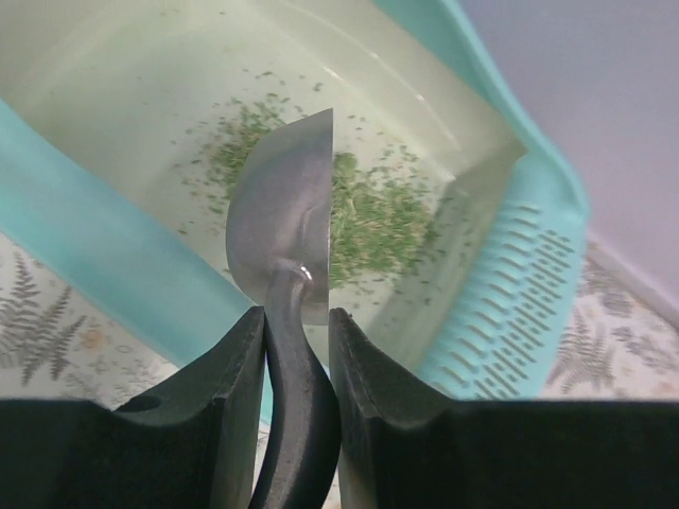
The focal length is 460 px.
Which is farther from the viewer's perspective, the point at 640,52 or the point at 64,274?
the point at 640,52

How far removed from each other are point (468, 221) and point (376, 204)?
0.351ft

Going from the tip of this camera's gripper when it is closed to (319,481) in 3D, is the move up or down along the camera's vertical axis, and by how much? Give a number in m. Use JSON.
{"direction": "down", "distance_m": 0.027}

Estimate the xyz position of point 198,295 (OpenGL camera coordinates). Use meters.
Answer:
(-0.069, -0.020, -0.217)

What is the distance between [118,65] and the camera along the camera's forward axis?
14.88 inches

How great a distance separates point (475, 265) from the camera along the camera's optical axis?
37.4 centimetres

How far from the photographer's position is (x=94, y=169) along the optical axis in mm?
352

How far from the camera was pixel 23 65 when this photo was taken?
32.8 centimetres

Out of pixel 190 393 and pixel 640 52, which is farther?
pixel 640 52

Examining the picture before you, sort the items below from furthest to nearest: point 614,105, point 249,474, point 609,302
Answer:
point 609,302 → point 614,105 → point 249,474

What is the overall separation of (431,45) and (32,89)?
32.2cm

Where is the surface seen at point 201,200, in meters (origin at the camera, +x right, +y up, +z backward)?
(-0.118, 0.046, -0.382)

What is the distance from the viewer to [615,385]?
0.514 m

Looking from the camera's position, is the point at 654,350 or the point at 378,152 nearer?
the point at 378,152

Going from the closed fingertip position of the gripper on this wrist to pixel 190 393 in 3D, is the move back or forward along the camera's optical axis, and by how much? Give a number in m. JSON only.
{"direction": "back", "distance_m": 0.071}

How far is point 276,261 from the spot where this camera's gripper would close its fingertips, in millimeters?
21

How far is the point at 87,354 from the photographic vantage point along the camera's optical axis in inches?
12.67

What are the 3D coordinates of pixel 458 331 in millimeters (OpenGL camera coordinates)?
(86, -56, -340)

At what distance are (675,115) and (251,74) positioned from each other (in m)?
0.364

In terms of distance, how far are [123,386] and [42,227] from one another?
0.496ft

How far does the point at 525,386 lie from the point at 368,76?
30.9 centimetres

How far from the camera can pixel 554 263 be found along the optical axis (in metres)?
0.372

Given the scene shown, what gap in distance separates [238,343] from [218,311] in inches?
4.72

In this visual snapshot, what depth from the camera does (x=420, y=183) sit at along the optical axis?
474mm

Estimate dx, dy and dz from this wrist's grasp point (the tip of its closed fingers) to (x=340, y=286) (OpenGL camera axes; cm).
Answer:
(1.3, -0.9, -26.3)

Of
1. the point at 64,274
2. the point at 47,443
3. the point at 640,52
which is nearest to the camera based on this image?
the point at 47,443

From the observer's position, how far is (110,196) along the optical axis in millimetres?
203
